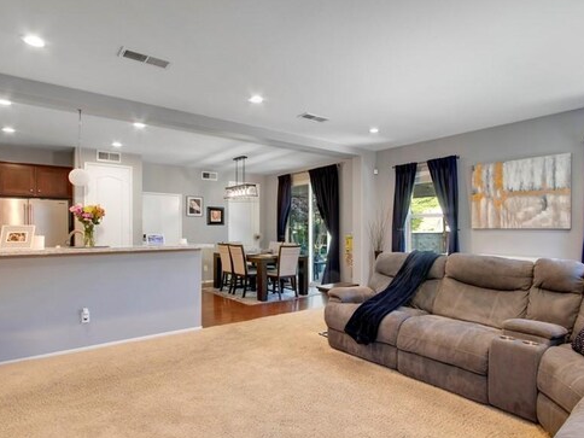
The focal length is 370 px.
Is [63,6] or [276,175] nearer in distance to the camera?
[63,6]

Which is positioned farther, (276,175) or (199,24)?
(276,175)

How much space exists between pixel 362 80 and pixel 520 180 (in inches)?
107

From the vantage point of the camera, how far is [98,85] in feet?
12.7

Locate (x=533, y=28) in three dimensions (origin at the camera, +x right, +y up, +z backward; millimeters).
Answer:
(1745, 1372, -2577)

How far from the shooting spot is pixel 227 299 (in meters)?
6.69

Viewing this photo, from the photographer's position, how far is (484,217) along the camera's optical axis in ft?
16.7

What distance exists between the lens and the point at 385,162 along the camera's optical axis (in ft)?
21.9

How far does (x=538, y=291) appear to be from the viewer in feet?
9.64

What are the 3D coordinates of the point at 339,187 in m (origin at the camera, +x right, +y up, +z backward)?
(0.99, 0.64, -7.58)

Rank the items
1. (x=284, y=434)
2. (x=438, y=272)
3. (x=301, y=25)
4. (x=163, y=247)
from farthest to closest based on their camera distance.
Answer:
(x=163, y=247)
(x=438, y=272)
(x=301, y=25)
(x=284, y=434)

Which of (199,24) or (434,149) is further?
(434,149)

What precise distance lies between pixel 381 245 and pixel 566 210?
293 cm

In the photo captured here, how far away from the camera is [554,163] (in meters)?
4.39

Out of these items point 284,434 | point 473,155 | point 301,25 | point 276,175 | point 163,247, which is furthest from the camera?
point 276,175

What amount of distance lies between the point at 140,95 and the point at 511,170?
4.66 metres

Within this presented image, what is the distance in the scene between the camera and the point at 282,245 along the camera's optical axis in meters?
6.89

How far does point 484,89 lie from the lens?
3.76 m

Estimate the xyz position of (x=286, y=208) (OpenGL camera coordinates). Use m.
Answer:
(-0.11, 0.26, -9.05)

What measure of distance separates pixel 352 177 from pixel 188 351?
4.38 m

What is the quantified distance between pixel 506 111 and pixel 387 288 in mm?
2710

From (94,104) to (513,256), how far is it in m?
5.39

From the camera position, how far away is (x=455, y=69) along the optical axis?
3.30 m
